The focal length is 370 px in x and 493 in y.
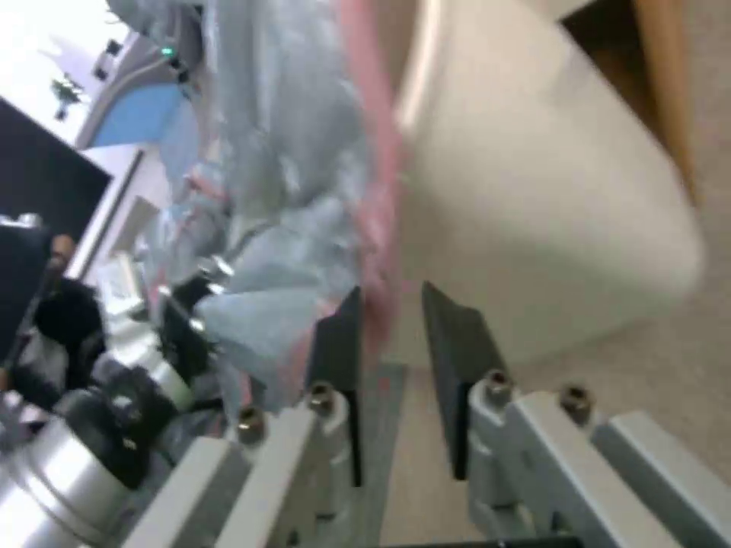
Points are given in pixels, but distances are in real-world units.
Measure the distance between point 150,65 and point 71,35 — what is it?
0.86 meters

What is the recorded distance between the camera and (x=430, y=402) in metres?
0.64

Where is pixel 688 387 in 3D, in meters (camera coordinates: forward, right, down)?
(0.415, 0.361, 0.095)

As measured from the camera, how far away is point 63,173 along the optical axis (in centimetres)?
499.2

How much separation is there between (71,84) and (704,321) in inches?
251.83

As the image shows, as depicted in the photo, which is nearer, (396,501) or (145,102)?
(396,501)

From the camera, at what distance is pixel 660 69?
374 mm

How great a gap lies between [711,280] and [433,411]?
1.280 feet

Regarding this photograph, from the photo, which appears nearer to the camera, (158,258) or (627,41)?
(627,41)

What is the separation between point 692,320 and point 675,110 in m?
0.19

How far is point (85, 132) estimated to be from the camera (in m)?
5.04

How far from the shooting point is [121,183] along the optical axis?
5.54 m

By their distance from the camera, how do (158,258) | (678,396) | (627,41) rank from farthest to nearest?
(158,258), (627,41), (678,396)

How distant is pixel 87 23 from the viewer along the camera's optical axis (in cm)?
467.3

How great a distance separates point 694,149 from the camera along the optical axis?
1.678 ft

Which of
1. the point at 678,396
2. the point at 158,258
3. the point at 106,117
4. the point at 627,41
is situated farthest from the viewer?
the point at 106,117

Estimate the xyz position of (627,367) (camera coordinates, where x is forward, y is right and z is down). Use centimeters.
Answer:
(46.2, 32.4, 8.7)

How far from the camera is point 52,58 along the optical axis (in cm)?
462.3

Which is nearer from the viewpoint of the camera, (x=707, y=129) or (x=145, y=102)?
(x=707, y=129)

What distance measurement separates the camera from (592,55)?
58.1 cm

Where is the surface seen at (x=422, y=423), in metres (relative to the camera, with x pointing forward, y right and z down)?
(0.627, 0.093, 0.188)

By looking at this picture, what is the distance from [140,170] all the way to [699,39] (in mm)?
6597

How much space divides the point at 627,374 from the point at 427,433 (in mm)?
292
